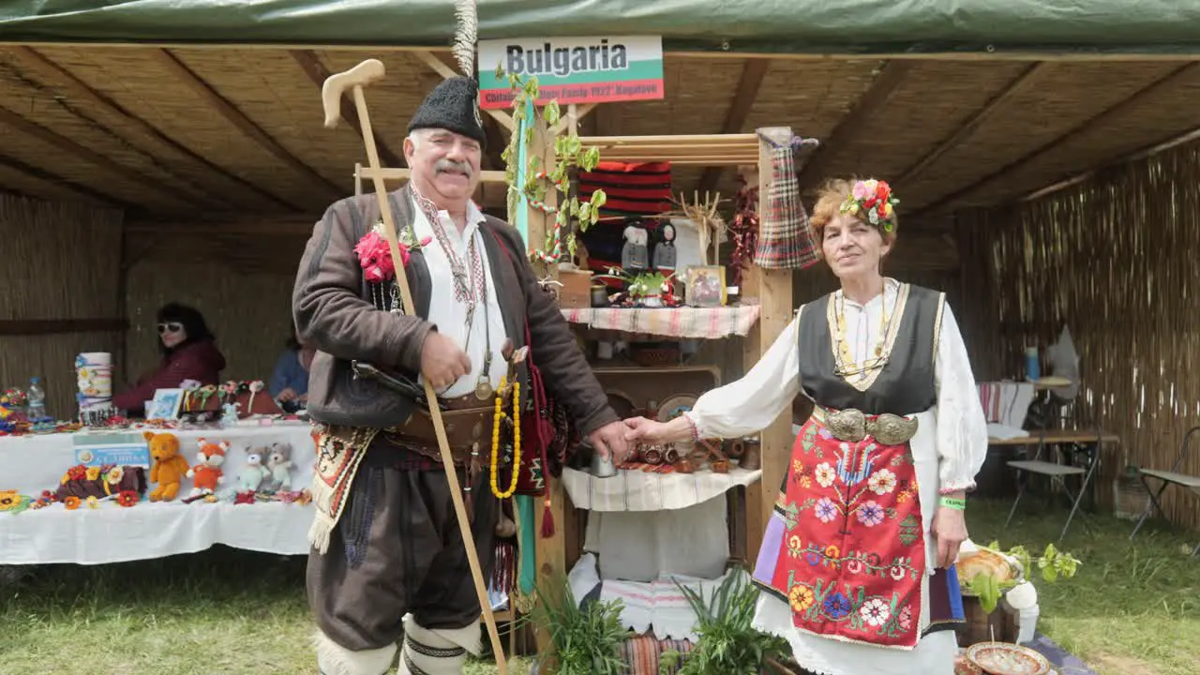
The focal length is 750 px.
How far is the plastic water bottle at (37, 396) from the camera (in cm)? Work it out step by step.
Endpoints: (33, 376), (37, 420)
Actual size ~ 25.9 cm
Size in the image = sqrt((37 - 33)**2 + (420 - 376)**2) = 44 px
Depth = focal length * actual size / size in the image = 750 * 25.9 / 44 = 441.5 cm
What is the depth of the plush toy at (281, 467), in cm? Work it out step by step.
Endpoints: (276, 443), (285, 491)
Actual size ~ 26.2 cm
Size in the image = sqrt((285 - 276)**2 + (491 - 443)**2) = 49 px
Depth = focal length * actual size / size in the image = 750 * 26.2 / 49 = 401.0 cm
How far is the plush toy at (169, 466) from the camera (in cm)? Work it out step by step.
Endpoints: (164, 432), (169, 501)
Actual size ~ 36.4 cm
Size in the image = sqrt((169 - 164)**2 + (501 - 432)**2) = 69 px
Depth = focal length * actual size / size in the image = 750 * 36.4 / 69 = 395.7 cm
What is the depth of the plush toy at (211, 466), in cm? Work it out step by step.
Endpoints: (204, 439), (189, 501)
Actual size ~ 33.8 cm
Size in the image = sqrt((204 - 189)**2 + (501 - 439)**2) = 64 px
Depth = focal length * actual size / size in the image = 750 * 33.8 / 64 = 396.1 cm
